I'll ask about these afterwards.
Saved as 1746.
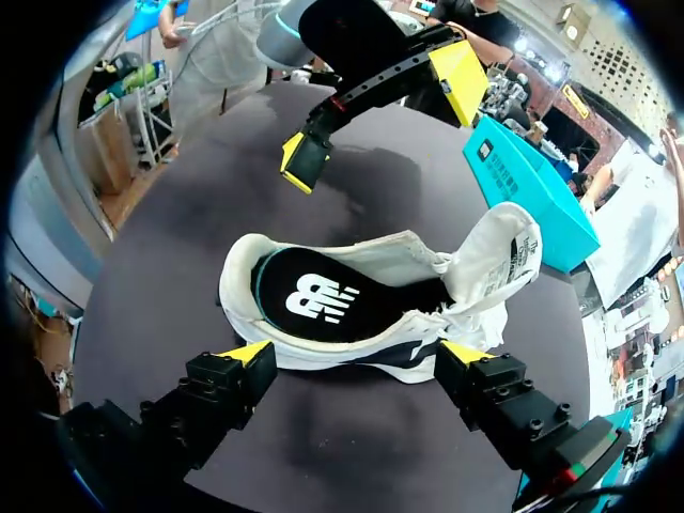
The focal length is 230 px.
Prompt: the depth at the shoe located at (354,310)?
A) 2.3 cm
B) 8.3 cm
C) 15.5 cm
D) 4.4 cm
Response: C) 15.5 cm

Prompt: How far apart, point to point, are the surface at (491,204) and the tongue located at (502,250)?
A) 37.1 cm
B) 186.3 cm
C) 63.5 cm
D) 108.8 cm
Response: A) 37.1 cm

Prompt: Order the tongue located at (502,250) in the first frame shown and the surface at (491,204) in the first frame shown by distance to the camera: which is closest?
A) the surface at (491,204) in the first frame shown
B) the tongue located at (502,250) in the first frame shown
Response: B) the tongue located at (502,250) in the first frame shown

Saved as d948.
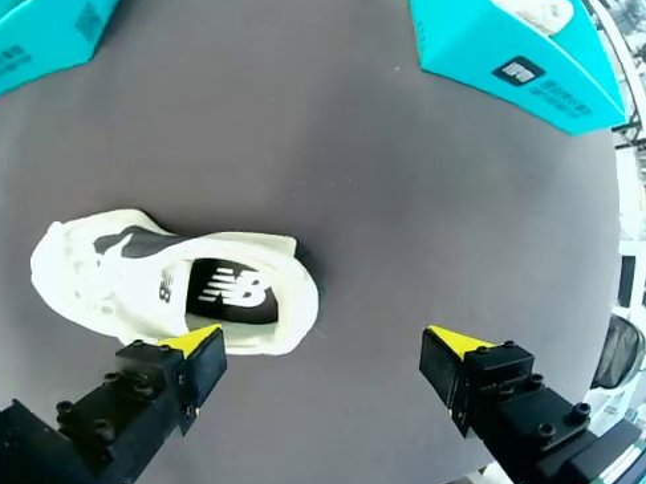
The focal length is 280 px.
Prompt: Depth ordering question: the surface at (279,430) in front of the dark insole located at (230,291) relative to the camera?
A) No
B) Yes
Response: A) No

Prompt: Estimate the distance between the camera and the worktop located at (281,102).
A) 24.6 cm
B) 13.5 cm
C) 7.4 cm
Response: A) 24.6 cm

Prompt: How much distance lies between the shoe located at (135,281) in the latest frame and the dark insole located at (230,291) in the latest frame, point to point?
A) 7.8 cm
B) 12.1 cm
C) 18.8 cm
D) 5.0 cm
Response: A) 7.8 cm

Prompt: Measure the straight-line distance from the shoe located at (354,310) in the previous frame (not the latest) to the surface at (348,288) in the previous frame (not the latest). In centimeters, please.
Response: 1.6 cm

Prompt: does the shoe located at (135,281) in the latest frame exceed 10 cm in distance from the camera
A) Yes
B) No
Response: A) Yes

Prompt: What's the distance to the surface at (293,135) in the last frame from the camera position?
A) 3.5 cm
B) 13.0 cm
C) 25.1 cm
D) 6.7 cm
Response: C) 25.1 cm

